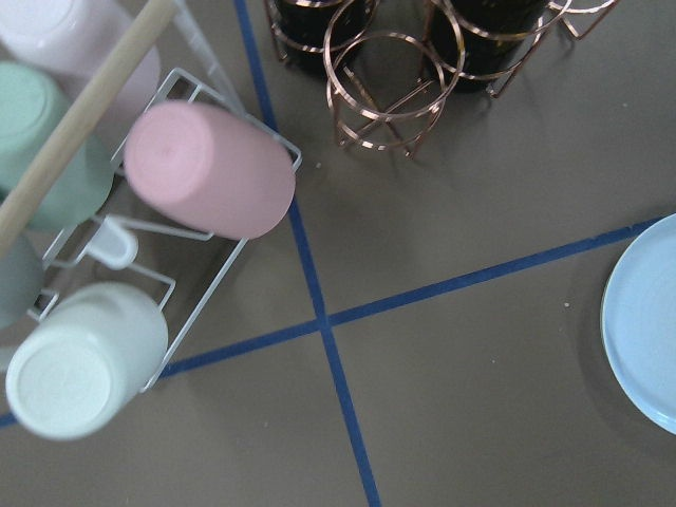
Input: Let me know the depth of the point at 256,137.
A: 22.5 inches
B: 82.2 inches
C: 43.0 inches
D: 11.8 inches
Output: D
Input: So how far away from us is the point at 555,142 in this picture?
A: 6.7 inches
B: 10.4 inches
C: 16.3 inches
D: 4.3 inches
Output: C
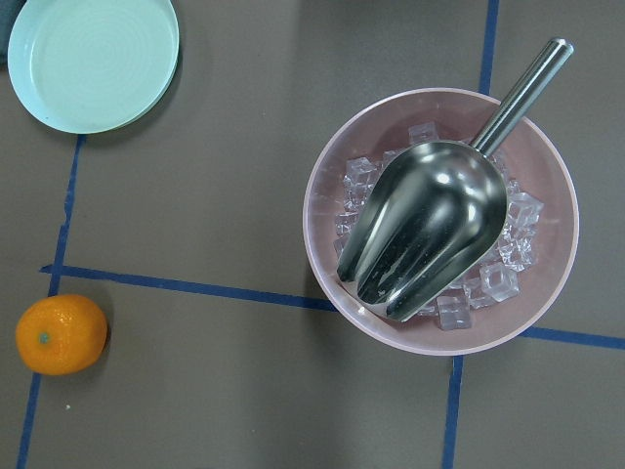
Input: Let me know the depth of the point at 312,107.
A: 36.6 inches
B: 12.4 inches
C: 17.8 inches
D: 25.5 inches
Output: C
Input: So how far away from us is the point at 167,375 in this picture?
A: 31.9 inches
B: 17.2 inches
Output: B
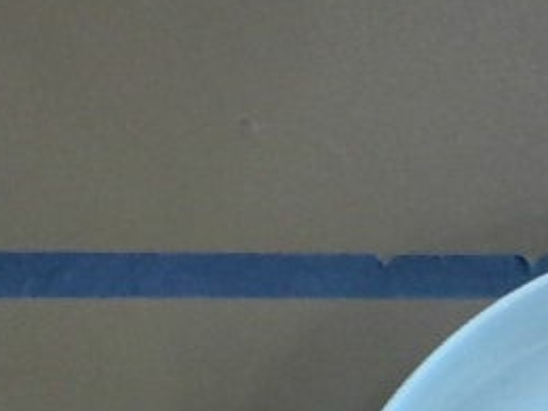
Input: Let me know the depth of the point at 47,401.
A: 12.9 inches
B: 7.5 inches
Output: B
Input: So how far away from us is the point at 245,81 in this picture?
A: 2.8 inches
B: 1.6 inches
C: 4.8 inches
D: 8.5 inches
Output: D
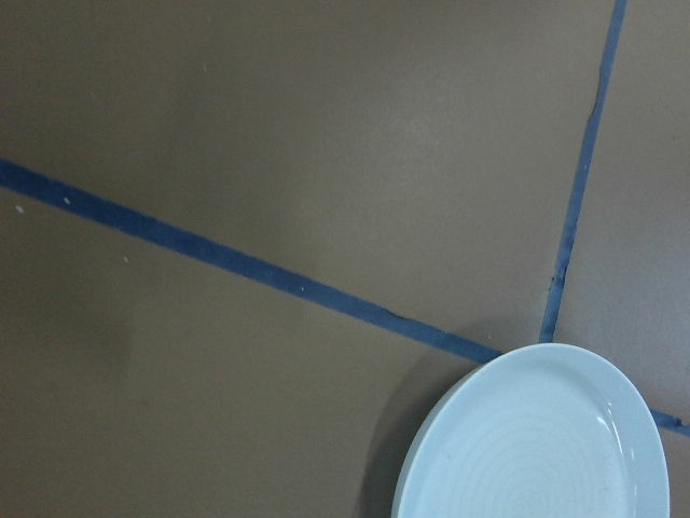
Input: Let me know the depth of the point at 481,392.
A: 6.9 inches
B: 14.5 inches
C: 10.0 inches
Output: C
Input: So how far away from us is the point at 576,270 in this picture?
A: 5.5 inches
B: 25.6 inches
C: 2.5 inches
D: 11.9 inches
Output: D
